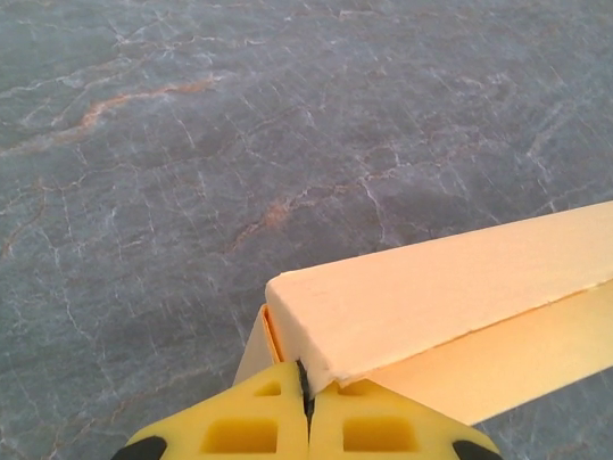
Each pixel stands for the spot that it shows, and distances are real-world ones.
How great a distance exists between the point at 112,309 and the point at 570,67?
443 mm

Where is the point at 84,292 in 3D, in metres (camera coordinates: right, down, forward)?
(-0.096, 0.027, 0.192)

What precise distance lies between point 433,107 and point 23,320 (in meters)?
0.285

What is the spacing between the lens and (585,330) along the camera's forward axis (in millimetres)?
167

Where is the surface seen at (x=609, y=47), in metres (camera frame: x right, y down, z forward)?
(0.315, -0.190, 0.463)

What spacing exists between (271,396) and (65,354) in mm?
138

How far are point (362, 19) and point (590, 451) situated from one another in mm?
327

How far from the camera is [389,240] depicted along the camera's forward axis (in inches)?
9.96

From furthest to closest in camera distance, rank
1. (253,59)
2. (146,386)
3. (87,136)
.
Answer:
(253,59) > (87,136) > (146,386)

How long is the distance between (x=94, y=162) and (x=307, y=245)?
11.7 centimetres

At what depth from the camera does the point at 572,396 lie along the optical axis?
23.3cm

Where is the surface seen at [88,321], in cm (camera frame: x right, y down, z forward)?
(-9.2, 3.9, 18.7)

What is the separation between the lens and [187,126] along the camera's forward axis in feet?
0.834

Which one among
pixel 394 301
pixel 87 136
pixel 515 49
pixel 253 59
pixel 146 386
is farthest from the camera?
pixel 515 49

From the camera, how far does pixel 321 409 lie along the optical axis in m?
0.072

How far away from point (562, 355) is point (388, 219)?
11.8cm

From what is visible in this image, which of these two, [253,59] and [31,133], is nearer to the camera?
[31,133]

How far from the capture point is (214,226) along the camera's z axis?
0.744ft

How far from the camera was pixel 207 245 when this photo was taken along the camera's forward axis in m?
0.220

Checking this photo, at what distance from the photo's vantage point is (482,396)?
0.162 metres

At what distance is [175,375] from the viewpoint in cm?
18.6

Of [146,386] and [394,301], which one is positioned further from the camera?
[146,386]

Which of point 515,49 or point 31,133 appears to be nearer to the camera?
point 31,133
